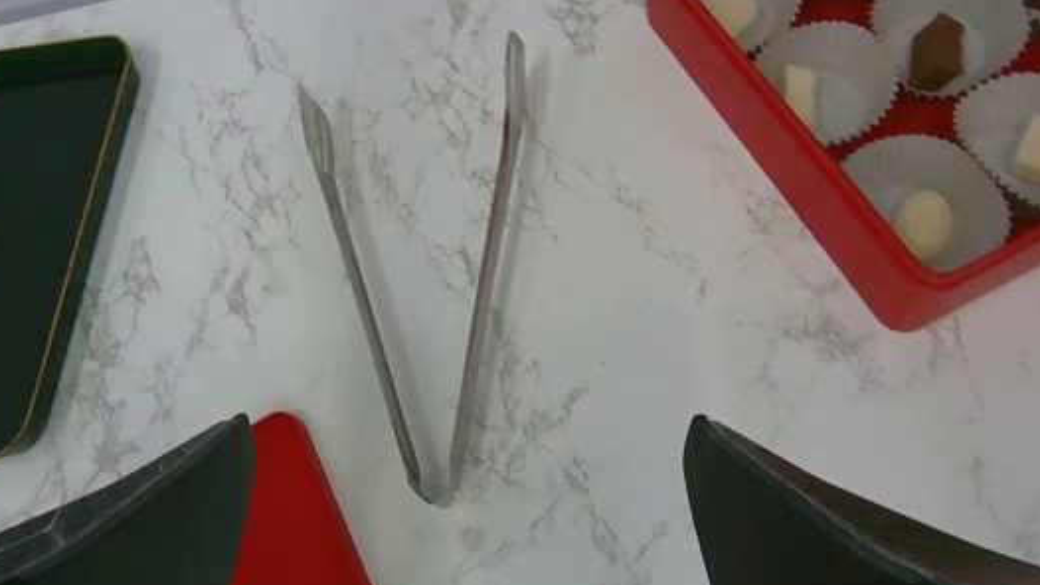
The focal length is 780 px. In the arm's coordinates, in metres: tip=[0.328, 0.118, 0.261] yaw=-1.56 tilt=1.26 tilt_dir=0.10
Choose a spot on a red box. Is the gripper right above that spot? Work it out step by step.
Red box: pixel (906, 295)
Where the gripper would land: (615, 556)
Gap right in the image: about 0.139 m
Gap up in the image: about 0.101 m
Image right, in the arm's axes = (cos(yaw), sin(yaw)) = (cos(-1.56), sin(-1.56)) = (0.011, -1.000)
Image up, in the arm's axes = (-sin(yaw), cos(yaw)) = (1.000, 0.011)
Move = gap right * image right + gap up * image up = 0.139 * (0.011, -1.000) + 0.101 * (1.000, 0.011) = (0.103, -0.138) m
New position = tip + move = (0.328, 0.118) + (0.103, -0.138) = (0.431, -0.020) m
Length of the move = sqrt(0.103^2 + (-0.138)^2) = 0.172 m
Lined up (within 0.02 m)? 0.172 >= 0.02, so no
